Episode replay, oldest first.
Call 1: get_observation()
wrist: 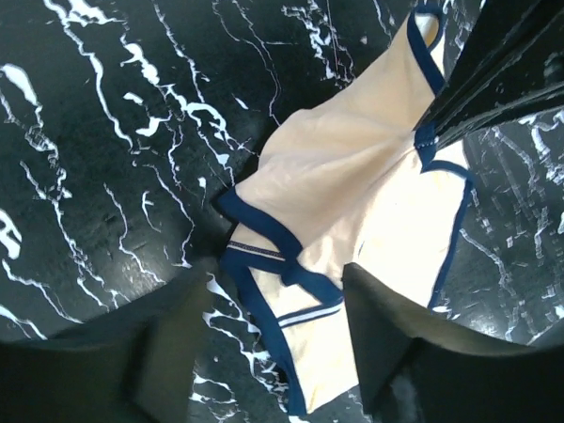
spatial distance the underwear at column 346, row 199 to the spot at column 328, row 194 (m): 0.011
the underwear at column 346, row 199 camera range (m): 0.185
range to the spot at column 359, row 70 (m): 0.267
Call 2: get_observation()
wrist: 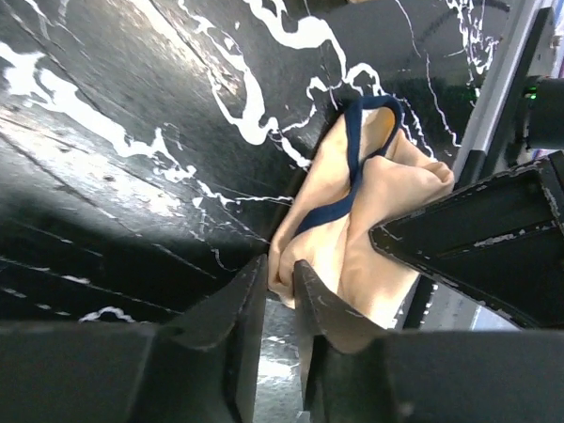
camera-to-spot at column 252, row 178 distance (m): 0.143
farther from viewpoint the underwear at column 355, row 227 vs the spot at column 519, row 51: spot at column 519, row 51
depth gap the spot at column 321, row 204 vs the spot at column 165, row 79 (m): 0.056
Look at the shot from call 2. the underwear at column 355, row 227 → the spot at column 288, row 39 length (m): 0.089
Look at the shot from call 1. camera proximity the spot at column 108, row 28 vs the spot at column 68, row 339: spot at column 68, row 339
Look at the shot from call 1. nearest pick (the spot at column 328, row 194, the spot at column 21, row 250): spot at column 328, row 194
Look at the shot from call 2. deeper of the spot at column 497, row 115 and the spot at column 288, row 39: spot at column 497, row 115
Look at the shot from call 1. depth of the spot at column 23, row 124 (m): 0.221
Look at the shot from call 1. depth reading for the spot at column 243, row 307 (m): 0.256
